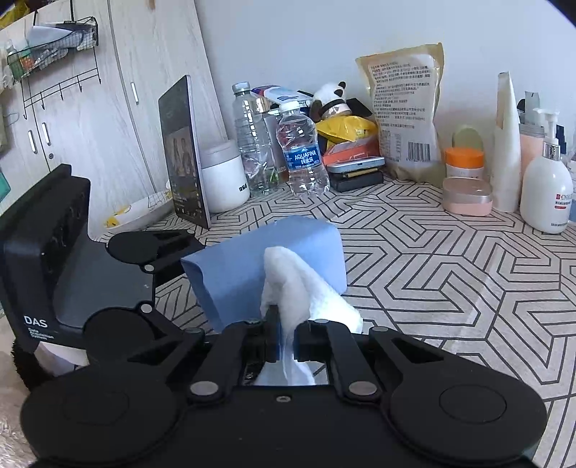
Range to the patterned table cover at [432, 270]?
21.6 centimetres.
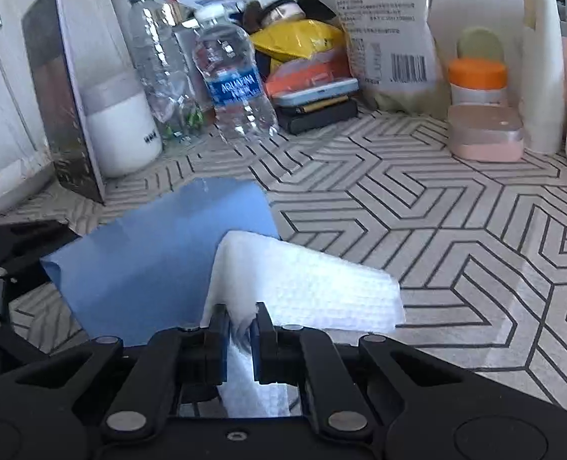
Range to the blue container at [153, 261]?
15.2 centimetres.
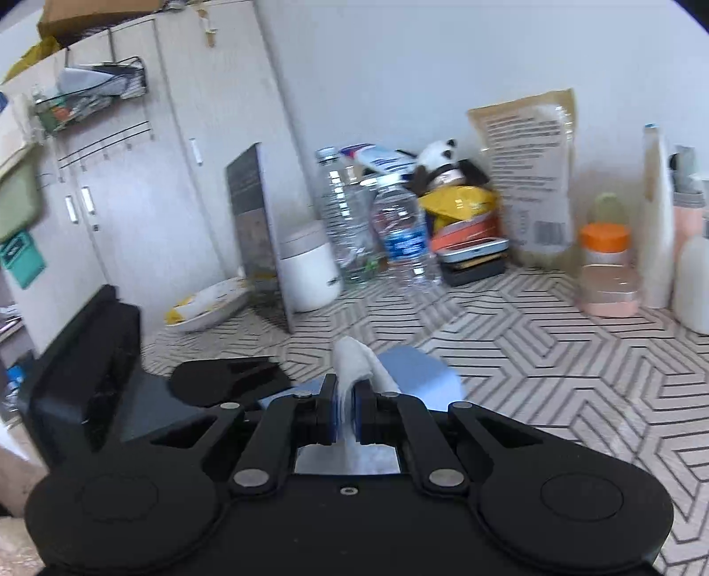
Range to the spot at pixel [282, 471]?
5.9 centimetres.
